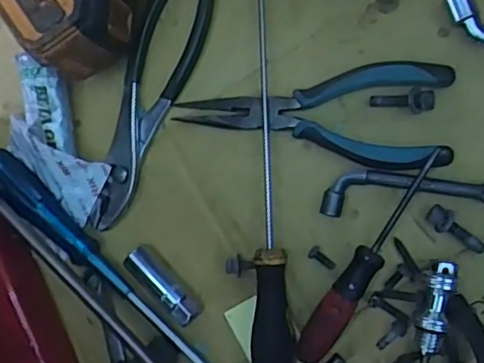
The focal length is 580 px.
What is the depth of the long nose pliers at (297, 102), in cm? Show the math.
Opposite edges: (175, 120), (454, 72)
Physical size across the view ≈ 19.4 cm
Size in the image = √((454 − 175)² + (120 − 72)²) = 283 px
Depth = focal length × physical size / size in the image = 580 × 19.4 / 283 = 39.8 cm
